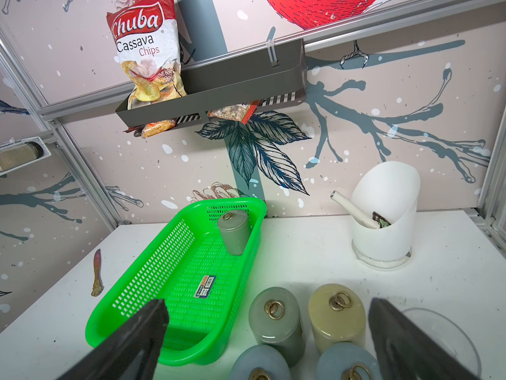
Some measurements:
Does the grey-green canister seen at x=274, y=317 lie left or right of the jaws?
Right
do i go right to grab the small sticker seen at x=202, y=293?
No
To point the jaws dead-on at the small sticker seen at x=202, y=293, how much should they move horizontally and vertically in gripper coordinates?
14.5 cm to the left, 32.6 cm down
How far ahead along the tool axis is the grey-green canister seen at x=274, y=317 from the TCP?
~13.5 cm
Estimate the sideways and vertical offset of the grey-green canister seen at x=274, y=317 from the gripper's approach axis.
1.1 cm to the right, 20.5 cm down
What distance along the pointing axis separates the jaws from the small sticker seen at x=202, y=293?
~26.7 cm
